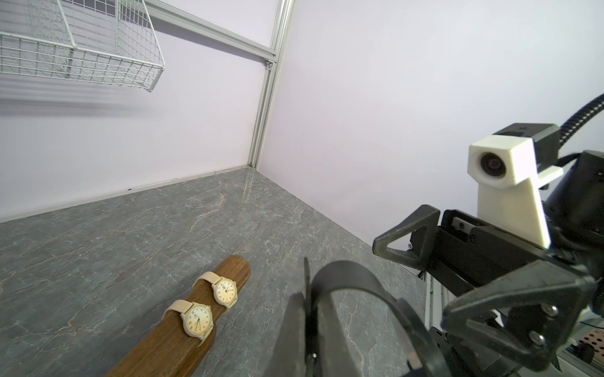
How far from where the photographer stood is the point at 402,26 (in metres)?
0.564

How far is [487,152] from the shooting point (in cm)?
14.1

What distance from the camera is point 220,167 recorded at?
766 mm

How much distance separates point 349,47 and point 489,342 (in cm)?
70.9

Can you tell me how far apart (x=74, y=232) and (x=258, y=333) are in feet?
1.254

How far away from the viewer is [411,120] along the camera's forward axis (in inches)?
23.33

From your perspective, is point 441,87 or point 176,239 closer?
point 176,239

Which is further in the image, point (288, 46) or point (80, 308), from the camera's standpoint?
point (288, 46)

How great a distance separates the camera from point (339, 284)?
82 mm

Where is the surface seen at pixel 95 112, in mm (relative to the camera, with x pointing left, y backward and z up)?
(435, -438, 144)

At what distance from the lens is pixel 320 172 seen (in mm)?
761

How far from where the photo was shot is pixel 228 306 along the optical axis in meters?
0.285

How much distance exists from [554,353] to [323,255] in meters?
0.453

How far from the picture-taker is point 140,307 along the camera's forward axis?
32.2 centimetres

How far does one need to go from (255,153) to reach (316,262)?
52.9 cm

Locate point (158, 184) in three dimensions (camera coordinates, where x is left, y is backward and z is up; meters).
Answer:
(0.399, -0.579, 0.003)

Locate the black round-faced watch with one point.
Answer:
(347,270)

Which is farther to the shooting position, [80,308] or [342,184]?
[342,184]
